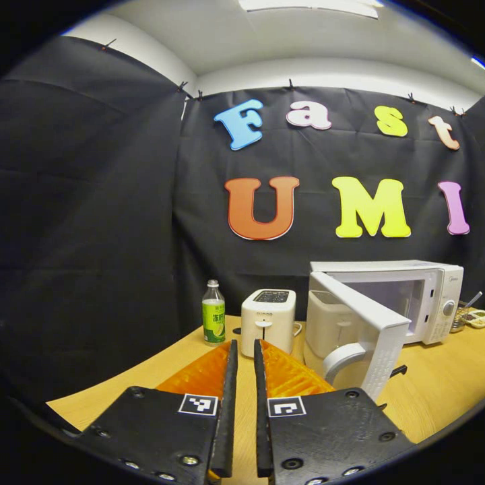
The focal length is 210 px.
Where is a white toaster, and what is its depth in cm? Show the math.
Location: (268, 316)
Opposite edges: (241, 322), (294, 325)
Size in pixels = sqrt((294 - 241)**2 + (325 - 322)**2) = 53 px
Actual size ~ 11.9 cm
Depth = focal length * actual size / size in pixels = 210 * 11.9 / 53 = 47.2 cm
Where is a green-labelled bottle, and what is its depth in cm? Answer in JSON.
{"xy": [213, 313], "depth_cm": 50.9}
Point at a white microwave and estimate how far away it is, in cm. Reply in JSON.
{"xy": [419, 296], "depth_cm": 41.7}
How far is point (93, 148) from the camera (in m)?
0.552
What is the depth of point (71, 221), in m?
0.522
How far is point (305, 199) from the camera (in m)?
0.849
